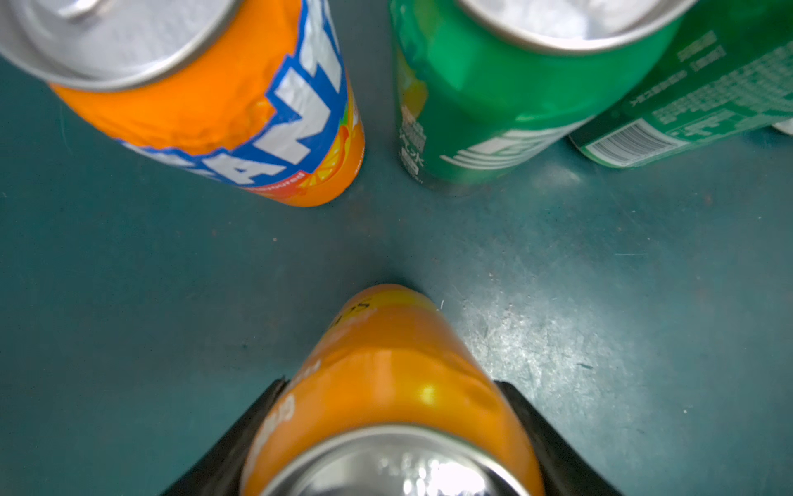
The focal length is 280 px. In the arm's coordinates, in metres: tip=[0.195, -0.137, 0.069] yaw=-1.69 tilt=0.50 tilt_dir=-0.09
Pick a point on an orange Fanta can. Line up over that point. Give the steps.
Orange Fanta can: at (213, 83)
Where the gripper would land: (394, 339)
Gap right in the image ≈ -0.032 m
Gap up in the image ≈ 0.077 m
Image right, in the arm's axes = (cos(yaw), sin(yaw)) = (cos(-1.69), sin(-1.69)) = (-0.119, -0.993)
Image up, in the arm's axes = (-sin(yaw), cos(yaw)) = (0.993, -0.119)
Move = gap right × image right + gap up × image up = -0.032 × (-0.119, -0.993) + 0.077 × (0.993, -0.119) = (0.080, 0.023) m
Target = tip + move = (0.195, -0.137) + (0.080, 0.023) = (0.275, -0.114) m
Length of the move = √(0.080² + 0.023²) = 0.083 m
Lined up to begin with (within 0.02 m)? 0.083 ≥ 0.02, so no
